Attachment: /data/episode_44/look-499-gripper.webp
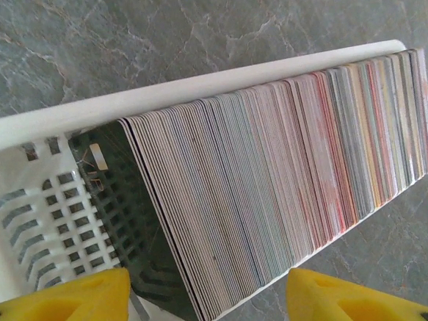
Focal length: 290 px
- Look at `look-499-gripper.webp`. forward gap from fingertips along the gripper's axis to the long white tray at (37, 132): 2.1cm
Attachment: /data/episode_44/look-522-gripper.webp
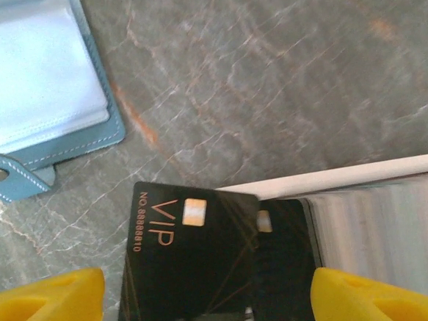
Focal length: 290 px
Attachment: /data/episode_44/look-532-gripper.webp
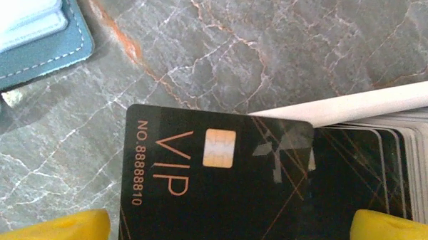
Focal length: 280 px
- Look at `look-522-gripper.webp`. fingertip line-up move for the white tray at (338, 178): 6.0cm to the right; 1.2cm up
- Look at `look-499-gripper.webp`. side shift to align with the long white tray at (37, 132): 5.6cm to the left
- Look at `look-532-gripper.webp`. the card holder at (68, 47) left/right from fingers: 6.1cm to the left
